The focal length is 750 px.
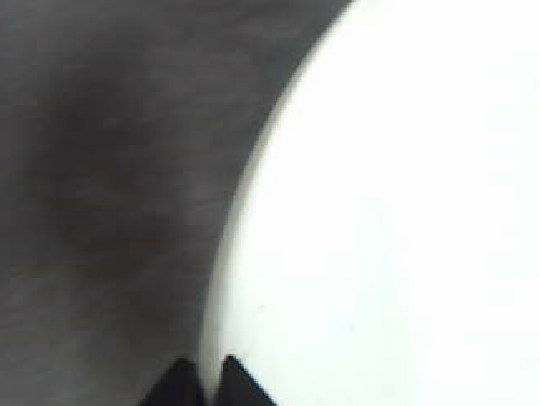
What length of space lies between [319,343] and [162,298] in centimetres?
14.9

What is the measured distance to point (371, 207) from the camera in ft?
0.497

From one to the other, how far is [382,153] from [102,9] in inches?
7.36

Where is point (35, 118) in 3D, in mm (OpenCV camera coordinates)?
(-87, -31, 275)

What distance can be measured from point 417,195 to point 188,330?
0.148 metres

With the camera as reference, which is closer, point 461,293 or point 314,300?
point 314,300

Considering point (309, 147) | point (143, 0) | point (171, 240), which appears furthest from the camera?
point (143, 0)

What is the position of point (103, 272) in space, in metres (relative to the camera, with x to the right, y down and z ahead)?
(-0.061, 0.025, 0.272)

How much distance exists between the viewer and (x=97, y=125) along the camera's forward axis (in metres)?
0.287

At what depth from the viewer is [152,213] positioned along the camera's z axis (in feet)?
0.945

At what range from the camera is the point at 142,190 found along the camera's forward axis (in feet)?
0.947

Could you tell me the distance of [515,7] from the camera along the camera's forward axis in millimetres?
166

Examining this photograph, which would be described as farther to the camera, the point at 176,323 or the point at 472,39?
the point at 176,323

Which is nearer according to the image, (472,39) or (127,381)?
(472,39)

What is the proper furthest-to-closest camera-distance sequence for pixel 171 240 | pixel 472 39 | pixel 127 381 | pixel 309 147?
pixel 171 240 > pixel 127 381 > pixel 472 39 > pixel 309 147

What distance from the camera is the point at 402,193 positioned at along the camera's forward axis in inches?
6.14

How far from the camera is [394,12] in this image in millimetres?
146

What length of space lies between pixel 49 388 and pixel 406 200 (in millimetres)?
154

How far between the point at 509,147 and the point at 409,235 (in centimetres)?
3.4

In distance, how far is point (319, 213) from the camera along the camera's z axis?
0.471 ft

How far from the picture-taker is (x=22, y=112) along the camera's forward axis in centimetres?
27.3

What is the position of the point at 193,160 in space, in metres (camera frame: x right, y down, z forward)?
(-0.031, -0.017, 0.303)

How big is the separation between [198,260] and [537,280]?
0.482ft
